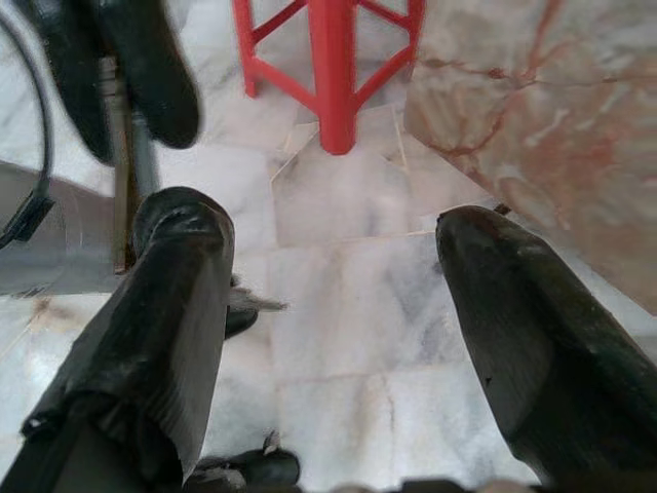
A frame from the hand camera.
- With the spot at (150, 62) as zero, what's the depth of the spot at (442, 19)? Use centimeters.
- 36.5cm
- Would the spot at (52, 383) be farther from the viewpoint than the spot at (391, 125)? Return a boolean.
- false
- How far away from the viewer does the spot at (643, 29) sit? Use centimeters.
- 34.1cm
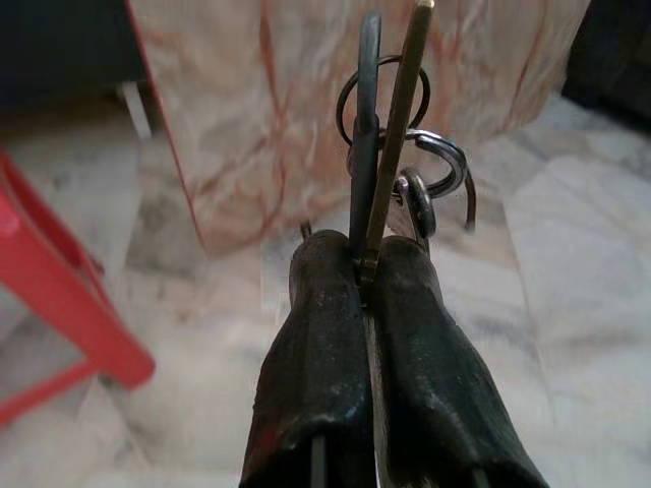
- With the spot at (265, 52) as zero, what's the depth of the spot at (507, 42)? Use centimeters.
- 24.6cm
- Would the spot at (527, 57) be farther from the viewpoint than the spot at (612, 208)? Return a boolean.
- false
- How far away from the viewer does the spot at (285, 66) sit? Use centimeters.
- 51.3cm
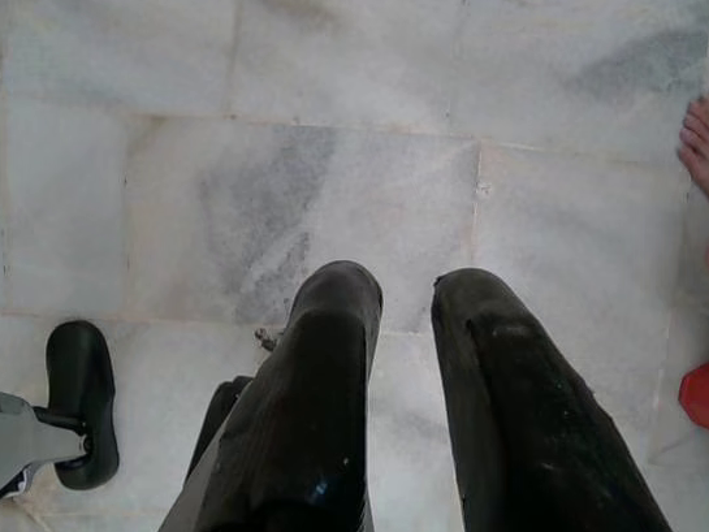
- How far away from the viewer does the spot at (545, 17) sit? Use centimeters.
- 63.5cm
